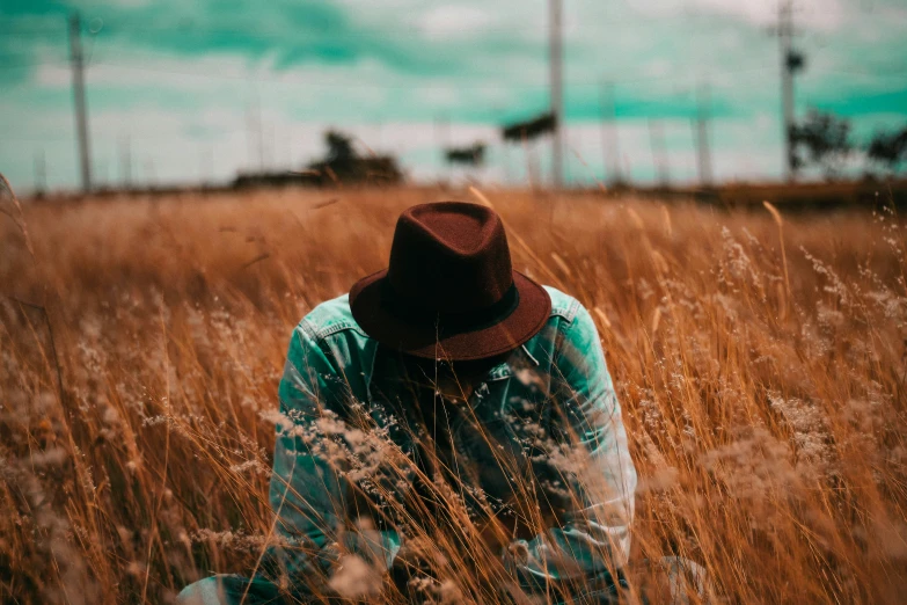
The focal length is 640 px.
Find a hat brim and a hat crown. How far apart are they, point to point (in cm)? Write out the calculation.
Hat brim: pixel (447, 336), depth ~ 90.1 cm
Hat crown: pixel (450, 257), depth ~ 88.4 cm
Gap in the image plane ~ 11.0 cm
Depth gap = 90.1 - 88.4 = 1.7 cm
Straight-line distance = sqrt(gap in the image plane**2 + depth gap**2) = sqrt(11.0**2 + 1.7**2) = 11.1 cm
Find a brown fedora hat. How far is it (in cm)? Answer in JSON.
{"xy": [450, 288], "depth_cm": 89.8}
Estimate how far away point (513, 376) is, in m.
1.012
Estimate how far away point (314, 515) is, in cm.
90.5
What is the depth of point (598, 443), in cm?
92.8
